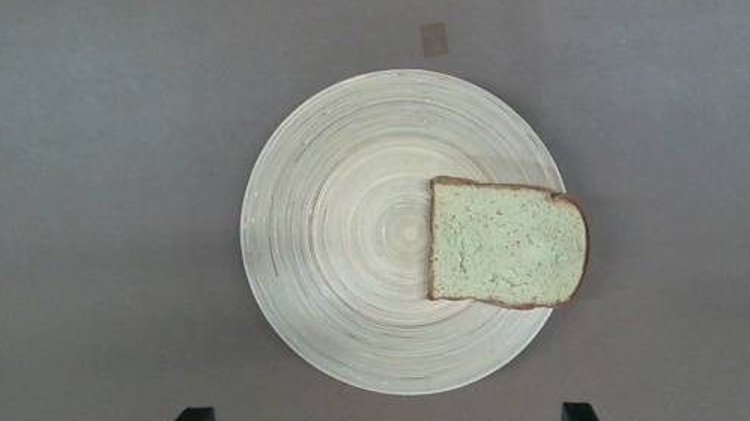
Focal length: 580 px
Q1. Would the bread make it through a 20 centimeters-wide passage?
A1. yes

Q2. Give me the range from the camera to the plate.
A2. 56.4 centimeters

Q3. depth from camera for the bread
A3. 52.1 centimeters

